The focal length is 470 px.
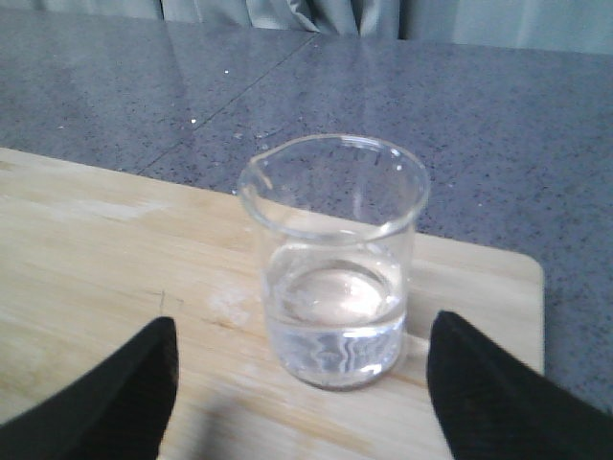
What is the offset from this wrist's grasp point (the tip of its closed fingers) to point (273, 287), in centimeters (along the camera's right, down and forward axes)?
(-1.0, -1.4, 0.6)

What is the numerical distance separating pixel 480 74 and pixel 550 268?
0.238 m

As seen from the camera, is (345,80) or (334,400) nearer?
(334,400)

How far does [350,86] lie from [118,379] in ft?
1.089

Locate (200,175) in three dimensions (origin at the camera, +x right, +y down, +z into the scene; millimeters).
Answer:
(-64, -26, 275)

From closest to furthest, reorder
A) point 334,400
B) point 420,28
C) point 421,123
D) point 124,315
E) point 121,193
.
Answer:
point 334,400, point 124,315, point 121,193, point 421,123, point 420,28

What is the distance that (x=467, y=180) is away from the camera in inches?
10.27

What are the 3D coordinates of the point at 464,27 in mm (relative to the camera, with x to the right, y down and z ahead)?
(155, -193, 475)

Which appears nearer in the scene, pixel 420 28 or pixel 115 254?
pixel 115 254

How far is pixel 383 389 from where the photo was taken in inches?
5.42

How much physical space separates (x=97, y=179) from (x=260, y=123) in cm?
12.6

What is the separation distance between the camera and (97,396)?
0.078 m

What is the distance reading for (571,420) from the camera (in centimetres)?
7.0

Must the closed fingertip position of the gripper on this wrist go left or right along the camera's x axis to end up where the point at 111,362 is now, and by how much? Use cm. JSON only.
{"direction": "left", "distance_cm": 3.8}

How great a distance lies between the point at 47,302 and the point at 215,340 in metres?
0.067

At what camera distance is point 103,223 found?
20.9cm

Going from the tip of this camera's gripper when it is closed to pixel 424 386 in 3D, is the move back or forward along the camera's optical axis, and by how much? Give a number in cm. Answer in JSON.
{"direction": "forward", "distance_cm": 2.1}

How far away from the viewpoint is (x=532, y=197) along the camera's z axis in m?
0.245

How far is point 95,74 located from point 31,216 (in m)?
0.251

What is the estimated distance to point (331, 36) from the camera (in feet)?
1.610

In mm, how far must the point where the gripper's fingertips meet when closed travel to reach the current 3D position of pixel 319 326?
9

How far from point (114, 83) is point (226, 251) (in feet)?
0.917

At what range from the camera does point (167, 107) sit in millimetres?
357

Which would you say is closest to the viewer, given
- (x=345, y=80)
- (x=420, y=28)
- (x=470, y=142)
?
(x=470, y=142)

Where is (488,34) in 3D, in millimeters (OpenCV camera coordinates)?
(175, -181, 462)

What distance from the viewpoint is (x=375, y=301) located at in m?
0.124

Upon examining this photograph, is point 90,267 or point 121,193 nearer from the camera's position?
point 90,267
